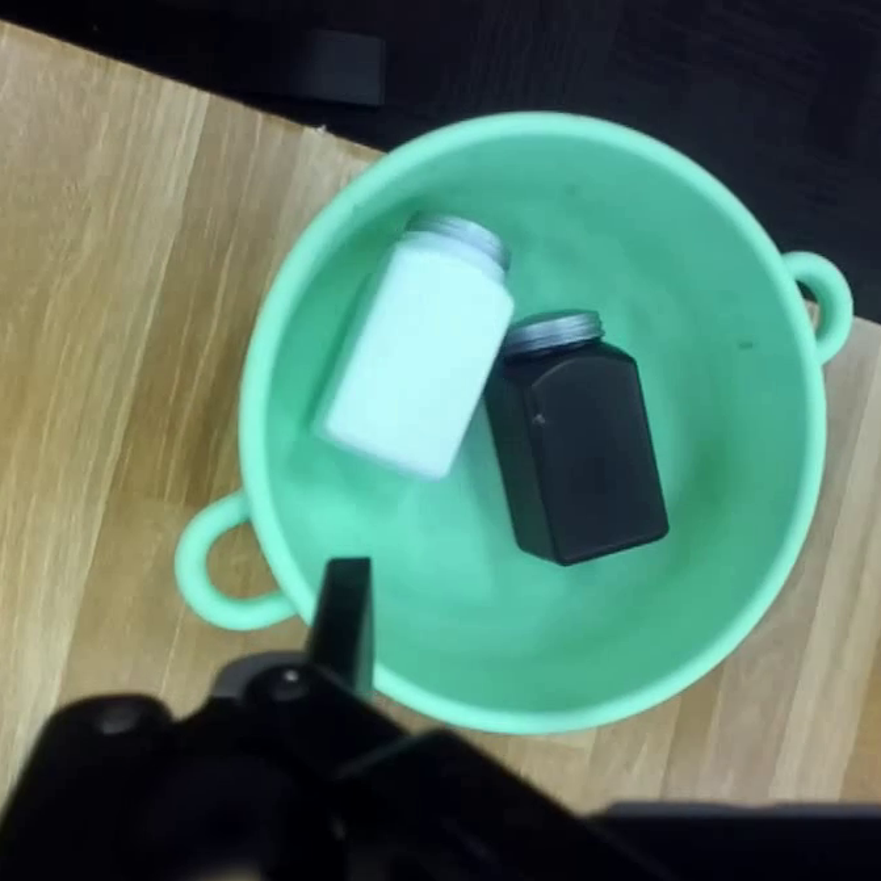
how big is the white seasoning bottle at (440,306) lengthwise
A. 0.043 metres
B. 0.071 metres
C. 0.116 metres
D. 0.192 metres
B
Give me the width of the white seasoning bottle at (440,306), please.
A. 0.036 metres
B. 0.061 metres
A
Report the point-to-point distance between the handle at (813,271) and the white seasoning bottle at (440,306).
A. 0.043 metres
B. 0.027 metres
C. 0.108 metres
D. 0.068 metres
C
Camera distance of the handle at (813,271)?
A. 0.598 metres
B. 0.272 metres
C. 1.314 metres
B
Looking at this photo, what's the depth of the white seasoning bottle at (440,306)?
A. 2.564 metres
B. 0.251 metres
C. 0.544 metres
D. 1.181 metres
B
